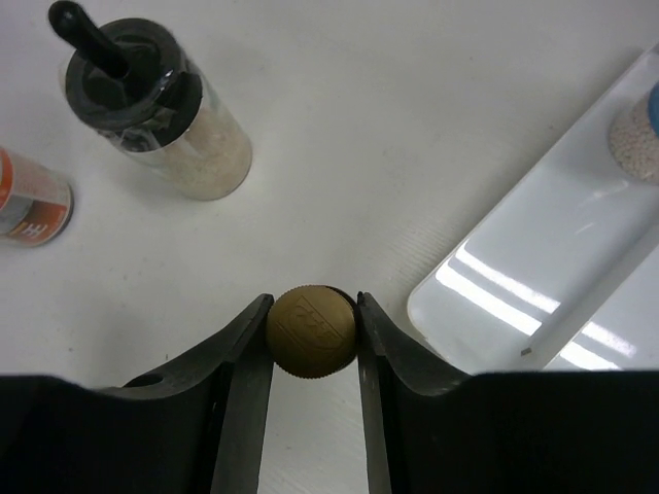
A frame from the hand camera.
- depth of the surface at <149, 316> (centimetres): 28.5
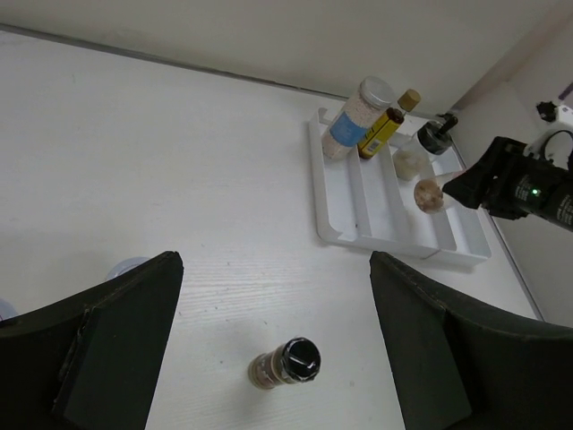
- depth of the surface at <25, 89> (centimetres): 45.9
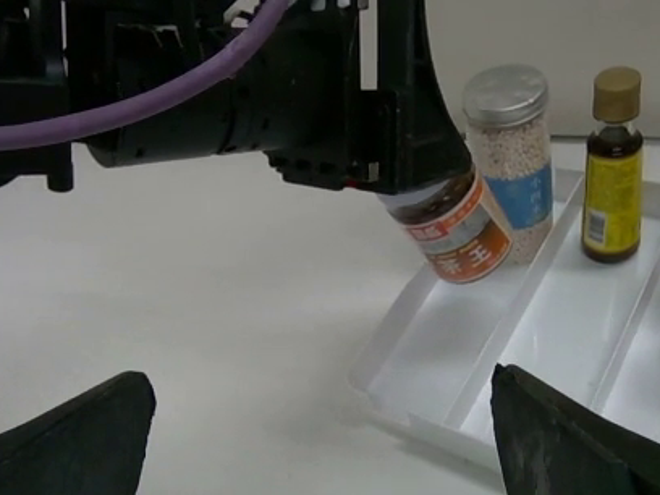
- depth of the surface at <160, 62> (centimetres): 25.3
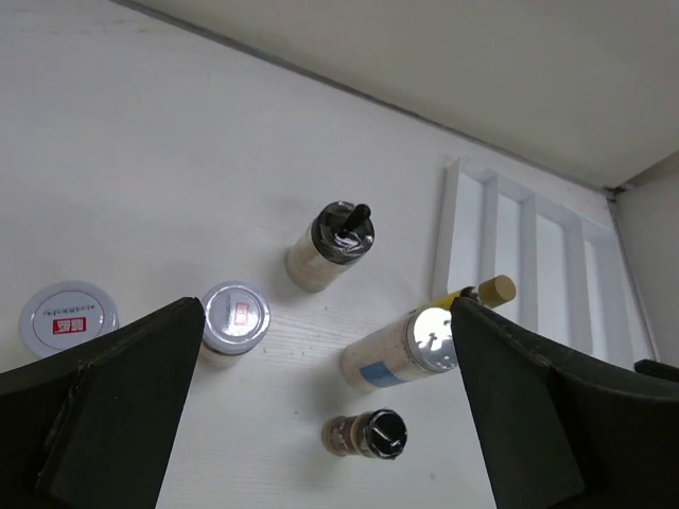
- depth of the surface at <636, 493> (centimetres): 6.1
